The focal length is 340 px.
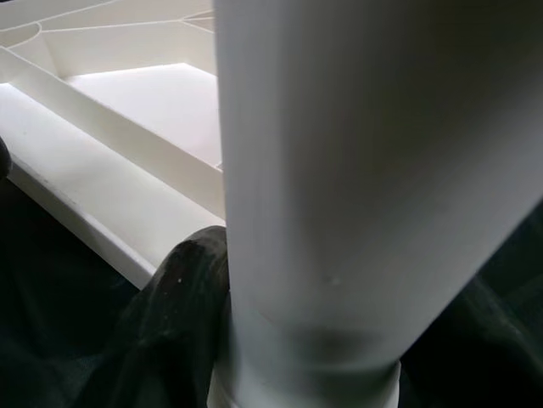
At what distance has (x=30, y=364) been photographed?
11.7cm

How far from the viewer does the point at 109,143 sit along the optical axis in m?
0.188

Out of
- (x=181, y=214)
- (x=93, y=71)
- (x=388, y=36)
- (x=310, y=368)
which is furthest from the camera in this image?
(x=93, y=71)

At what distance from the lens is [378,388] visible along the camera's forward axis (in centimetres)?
6.3

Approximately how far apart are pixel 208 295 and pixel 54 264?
4.33 inches

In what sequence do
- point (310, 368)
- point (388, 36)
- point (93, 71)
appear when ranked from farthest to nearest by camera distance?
point (93, 71)
point (310, 368)
point (388, 36)

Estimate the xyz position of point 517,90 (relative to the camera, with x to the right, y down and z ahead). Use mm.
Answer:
(29, -13, 40)

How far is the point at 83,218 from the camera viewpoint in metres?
0.140

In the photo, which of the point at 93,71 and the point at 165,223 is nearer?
the point at 165,223

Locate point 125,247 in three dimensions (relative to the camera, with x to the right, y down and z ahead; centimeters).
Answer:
(-5.5, 1.8, 13.2)

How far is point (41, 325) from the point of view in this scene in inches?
4.94

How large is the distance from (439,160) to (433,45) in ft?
0.048

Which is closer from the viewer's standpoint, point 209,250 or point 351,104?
point 351,104

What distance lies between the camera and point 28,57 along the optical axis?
0.221 m

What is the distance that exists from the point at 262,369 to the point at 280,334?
11 mm

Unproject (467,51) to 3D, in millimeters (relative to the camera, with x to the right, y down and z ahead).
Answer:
(22, -16, 38)

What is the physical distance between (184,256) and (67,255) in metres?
0.105

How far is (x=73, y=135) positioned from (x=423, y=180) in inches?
7.96

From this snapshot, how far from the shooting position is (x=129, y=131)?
6.81 inches

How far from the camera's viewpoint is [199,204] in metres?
0.164

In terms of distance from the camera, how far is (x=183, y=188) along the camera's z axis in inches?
6.55
